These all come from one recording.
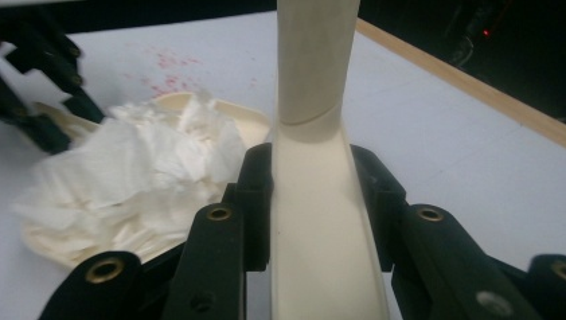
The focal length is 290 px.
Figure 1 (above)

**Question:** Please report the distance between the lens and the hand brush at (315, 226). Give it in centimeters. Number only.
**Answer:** 8.0

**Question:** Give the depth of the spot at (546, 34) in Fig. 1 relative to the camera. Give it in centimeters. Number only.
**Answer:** 134.1

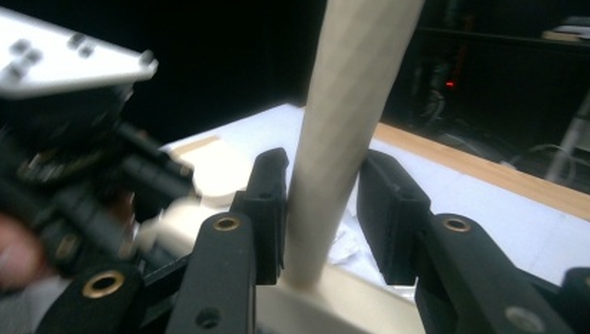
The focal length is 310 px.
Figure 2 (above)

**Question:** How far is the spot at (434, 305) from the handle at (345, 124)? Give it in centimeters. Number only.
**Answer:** 4.8

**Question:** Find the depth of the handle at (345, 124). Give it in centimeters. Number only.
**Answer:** 8.3

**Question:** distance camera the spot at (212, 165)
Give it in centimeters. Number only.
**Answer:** 47.8

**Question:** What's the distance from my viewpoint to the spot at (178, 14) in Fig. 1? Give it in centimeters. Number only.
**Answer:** 53.5

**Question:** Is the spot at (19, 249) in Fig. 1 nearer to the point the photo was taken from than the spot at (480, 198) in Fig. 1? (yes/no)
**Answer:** yes

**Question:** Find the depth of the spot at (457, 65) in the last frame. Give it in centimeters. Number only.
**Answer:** 181.5

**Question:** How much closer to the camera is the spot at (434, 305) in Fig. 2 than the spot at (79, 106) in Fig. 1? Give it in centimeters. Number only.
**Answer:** 15.7

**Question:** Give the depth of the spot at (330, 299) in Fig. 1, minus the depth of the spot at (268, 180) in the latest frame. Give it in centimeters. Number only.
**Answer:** -2.1

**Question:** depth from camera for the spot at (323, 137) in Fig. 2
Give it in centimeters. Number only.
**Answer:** 8.6

